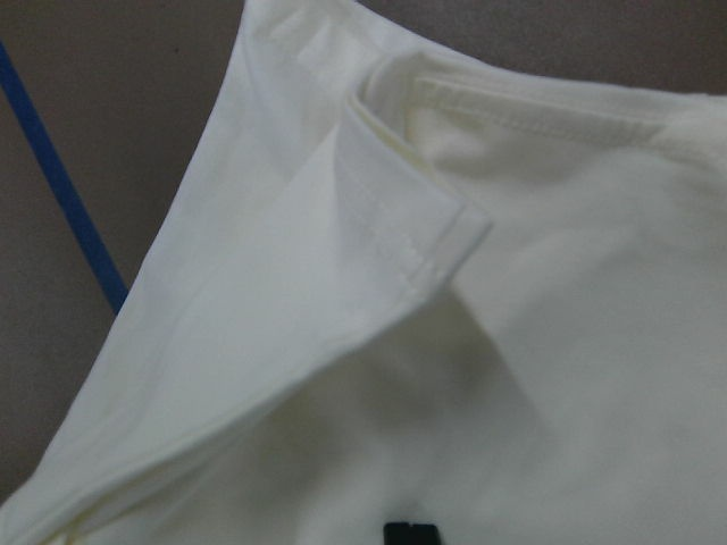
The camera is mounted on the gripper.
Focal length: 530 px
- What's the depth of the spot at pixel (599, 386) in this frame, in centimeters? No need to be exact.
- about 15 cm
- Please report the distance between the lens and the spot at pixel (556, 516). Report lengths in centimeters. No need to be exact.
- about 14 cm
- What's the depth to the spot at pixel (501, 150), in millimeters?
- about 163 mm
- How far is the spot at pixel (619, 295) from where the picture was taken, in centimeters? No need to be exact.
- about 15 cm
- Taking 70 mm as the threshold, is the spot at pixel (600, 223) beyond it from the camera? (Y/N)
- Y
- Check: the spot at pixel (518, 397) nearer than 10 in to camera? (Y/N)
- Y
